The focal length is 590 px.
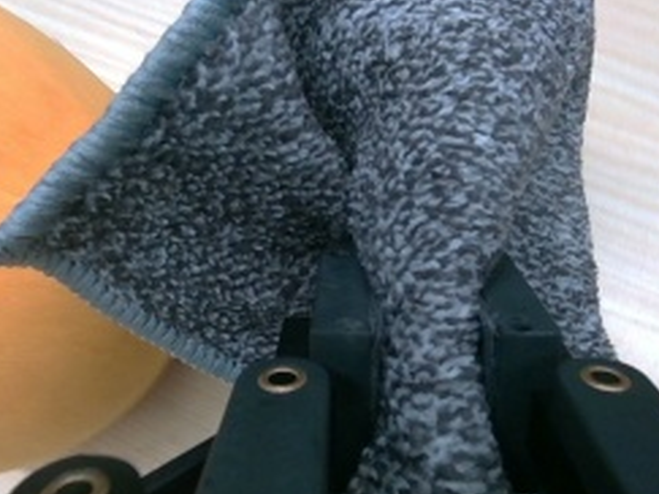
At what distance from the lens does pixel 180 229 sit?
0.332 feet

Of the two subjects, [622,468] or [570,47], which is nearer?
[622,468]

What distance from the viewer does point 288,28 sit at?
0.095 metres

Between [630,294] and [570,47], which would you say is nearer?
[570,47]

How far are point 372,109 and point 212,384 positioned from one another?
124mm

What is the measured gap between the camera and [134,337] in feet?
0.461

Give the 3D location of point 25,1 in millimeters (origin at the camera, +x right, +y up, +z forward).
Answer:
(-137, 111, 272)

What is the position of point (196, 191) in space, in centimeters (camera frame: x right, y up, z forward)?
(-2.1, 0.9, 9.7)

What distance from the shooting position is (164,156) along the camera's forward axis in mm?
93

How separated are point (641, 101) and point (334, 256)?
0.200 m

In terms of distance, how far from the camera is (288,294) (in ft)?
0.384

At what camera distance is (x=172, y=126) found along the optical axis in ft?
0.298

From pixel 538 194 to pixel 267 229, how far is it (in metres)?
0.058

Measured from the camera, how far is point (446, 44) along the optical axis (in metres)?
0.090

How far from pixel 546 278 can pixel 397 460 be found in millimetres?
55

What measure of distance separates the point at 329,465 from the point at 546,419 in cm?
2.9

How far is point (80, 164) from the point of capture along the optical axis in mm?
89

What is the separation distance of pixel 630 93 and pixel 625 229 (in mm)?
68

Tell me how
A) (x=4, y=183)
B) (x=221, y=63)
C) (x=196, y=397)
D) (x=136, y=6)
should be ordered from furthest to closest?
(x=136, y=6), (x=196, y=397), (x=4, y=183), (x=221, y=63)

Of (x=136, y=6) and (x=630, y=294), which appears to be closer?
(x=630, y=294)

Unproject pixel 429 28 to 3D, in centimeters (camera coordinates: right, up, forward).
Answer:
(1.6, 3.4, 9.0)

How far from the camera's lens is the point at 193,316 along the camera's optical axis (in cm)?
11.2

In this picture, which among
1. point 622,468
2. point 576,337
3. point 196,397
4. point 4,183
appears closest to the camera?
point 622,468
